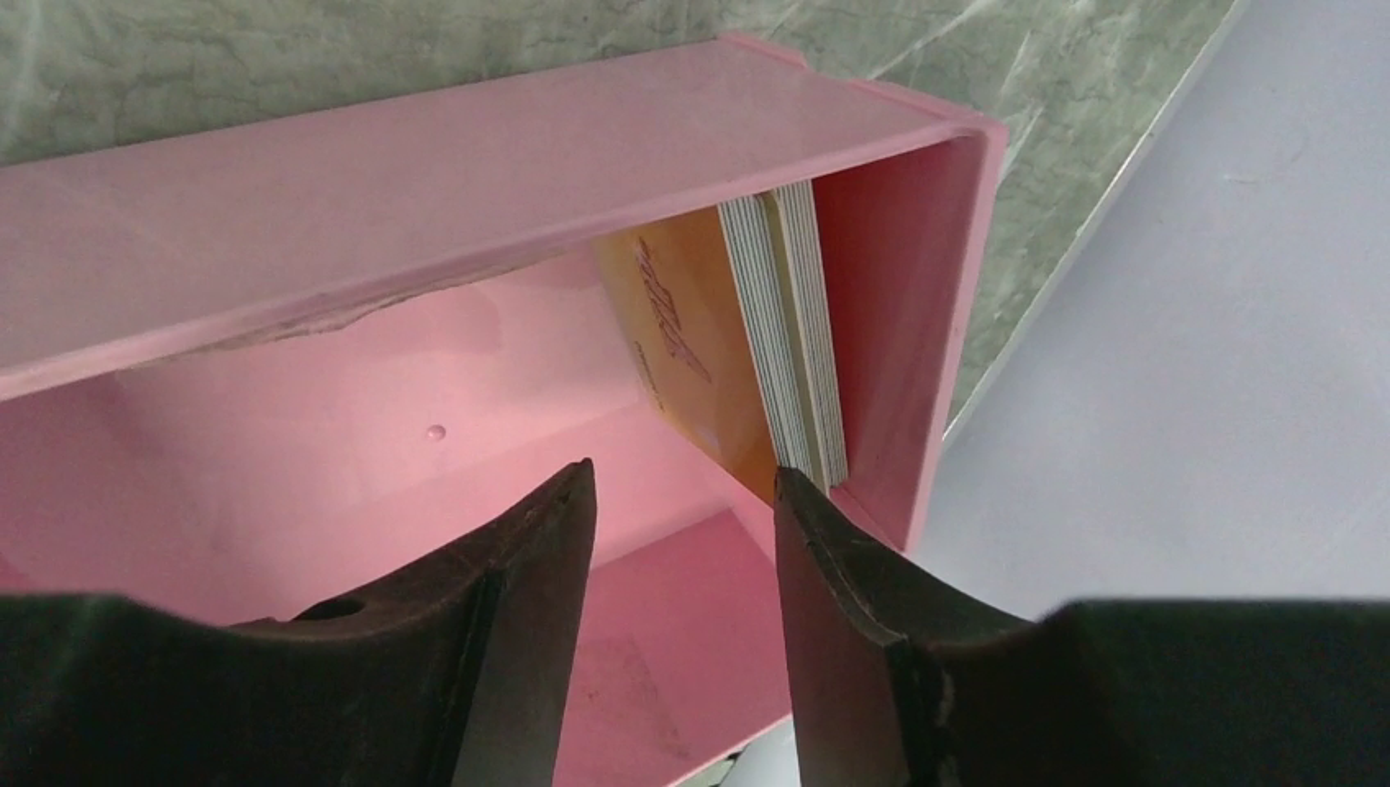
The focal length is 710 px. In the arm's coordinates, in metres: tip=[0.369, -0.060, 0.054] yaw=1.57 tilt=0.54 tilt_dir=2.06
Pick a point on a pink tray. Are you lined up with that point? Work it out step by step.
Pink tray: at (233, 476)
Where the gripper would land: (604, 373)
Gap right in the image ≈ -0.084 m
Gap up in the image ≈ 0.002 m
Image right, in the arm's axes = (cos(yaw), sin(yaw)) = (cos(1.57), sin(1.57)) = (0.001, 1.000)
Image up, in the arm's axes = (-sin(yaw), cos(yaw)) = (-1.000, 0.001)
Move = gap right × image right + gap up × image up = -0.084 × (0.001, 1.000) + 0.002 × (-1.000, 0.001) = (-0.002, -0.084) m
Target = tip + move = (0.369, -0.060) + (-0.002, -0.084) = (0.367, -0.144) m
Length of the move = √((-0.002)² + (-0.084)²) = 0.084 m
Lined up (within 0.02 m)? 0.084 ≥ 0.02, so no
